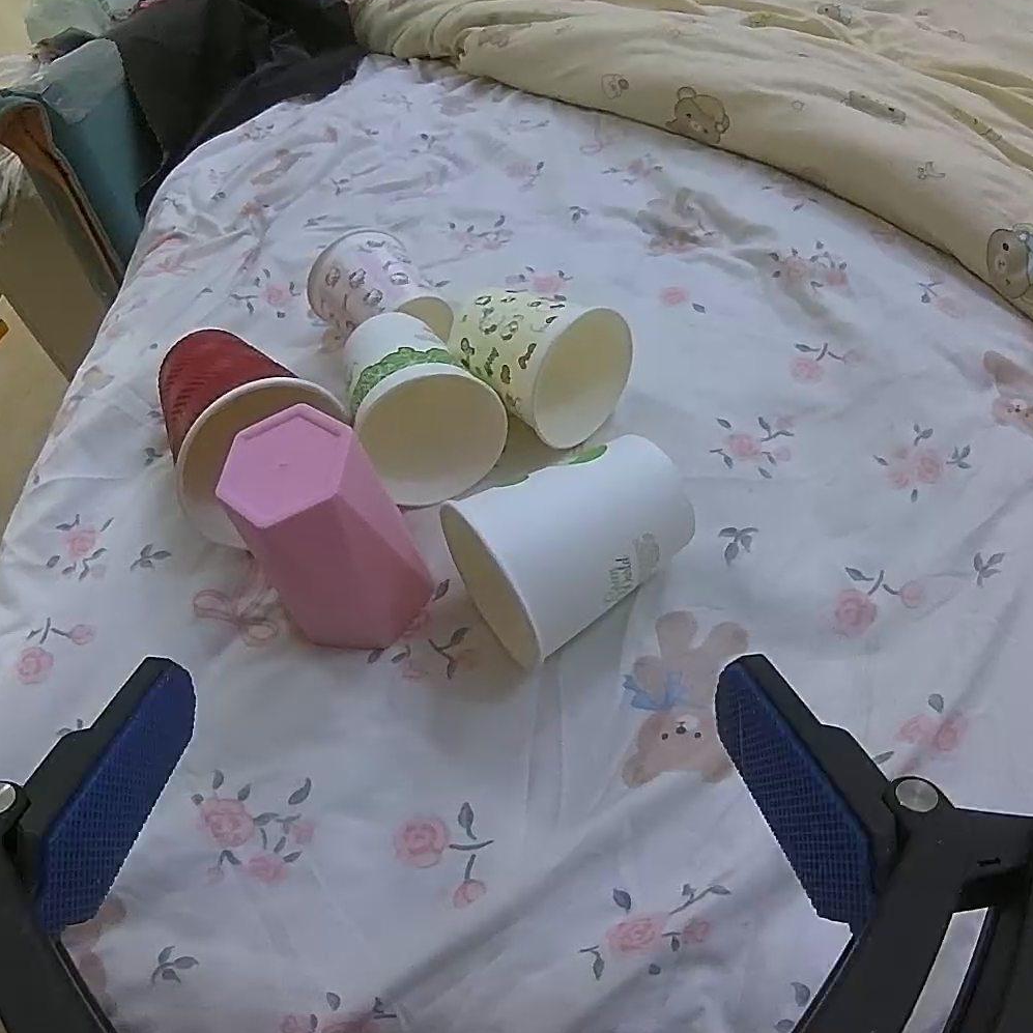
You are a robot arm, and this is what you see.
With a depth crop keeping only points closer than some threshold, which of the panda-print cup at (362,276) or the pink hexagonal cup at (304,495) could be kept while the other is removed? the pink hexagonal cup
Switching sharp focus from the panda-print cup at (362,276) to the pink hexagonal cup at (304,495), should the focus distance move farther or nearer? nearer
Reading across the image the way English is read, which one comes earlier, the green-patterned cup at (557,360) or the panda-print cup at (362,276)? the panda-print cup
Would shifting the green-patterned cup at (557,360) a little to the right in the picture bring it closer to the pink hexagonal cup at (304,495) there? no
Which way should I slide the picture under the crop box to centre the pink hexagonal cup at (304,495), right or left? right
